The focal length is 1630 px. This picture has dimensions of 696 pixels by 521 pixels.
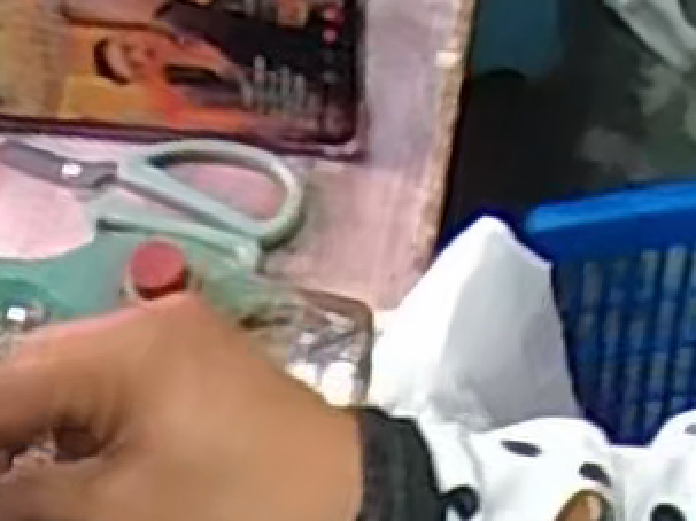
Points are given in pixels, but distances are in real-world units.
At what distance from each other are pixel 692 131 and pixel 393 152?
1112 millimetres

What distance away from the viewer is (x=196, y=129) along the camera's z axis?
2.122 feet

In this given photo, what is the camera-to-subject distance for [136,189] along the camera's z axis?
0.632 meters

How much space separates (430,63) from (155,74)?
11.8cm

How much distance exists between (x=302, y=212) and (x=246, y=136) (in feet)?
0.147

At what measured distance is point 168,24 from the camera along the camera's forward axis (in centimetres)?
62.0

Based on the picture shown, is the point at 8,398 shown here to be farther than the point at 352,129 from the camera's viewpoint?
No

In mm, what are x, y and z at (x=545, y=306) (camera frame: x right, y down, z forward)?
(73, 17, 610)

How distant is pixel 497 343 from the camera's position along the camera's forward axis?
59.1cm

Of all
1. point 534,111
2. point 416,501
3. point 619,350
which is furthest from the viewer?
point 534,111

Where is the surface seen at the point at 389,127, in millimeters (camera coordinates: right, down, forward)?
(16, -53, 651)

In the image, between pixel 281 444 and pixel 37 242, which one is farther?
pixel 37 242

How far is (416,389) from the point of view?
56.2cm

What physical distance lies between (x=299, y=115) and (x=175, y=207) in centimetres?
6.2

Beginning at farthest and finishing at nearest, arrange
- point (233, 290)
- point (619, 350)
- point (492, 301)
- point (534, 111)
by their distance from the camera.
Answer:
1. point (534, 111)
2. point (619, 350)
3. point (492, 301)
4. point (233, 290)

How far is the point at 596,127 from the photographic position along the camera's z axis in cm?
171.0

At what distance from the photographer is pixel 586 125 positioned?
1.708m

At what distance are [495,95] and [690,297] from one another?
1.945 feet

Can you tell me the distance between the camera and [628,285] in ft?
3.707

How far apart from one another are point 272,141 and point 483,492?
0.284 m

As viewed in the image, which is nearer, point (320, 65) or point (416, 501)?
point (416, 501)

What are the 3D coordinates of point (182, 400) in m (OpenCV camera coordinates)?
(-0.039, 0.033, 0.379)

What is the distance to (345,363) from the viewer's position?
1.620 ft
